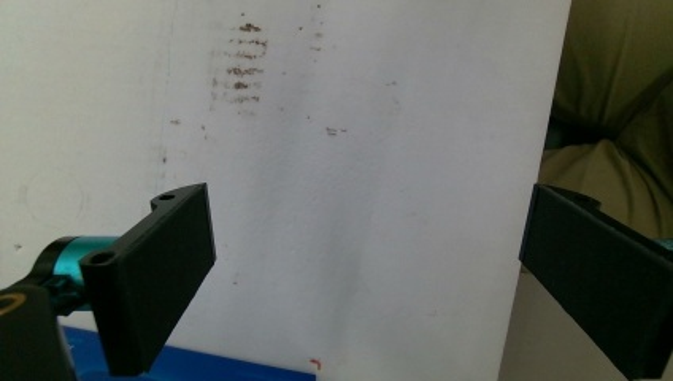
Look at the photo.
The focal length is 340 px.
- camera to the smudges at (238, 64) distance pls
- Its depth is about 26.9cm.
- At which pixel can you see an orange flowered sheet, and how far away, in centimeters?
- I don't see an orange flowered sheet.
- What is the distance between the camera and point (218, 143)?
- Around 27.3cm.
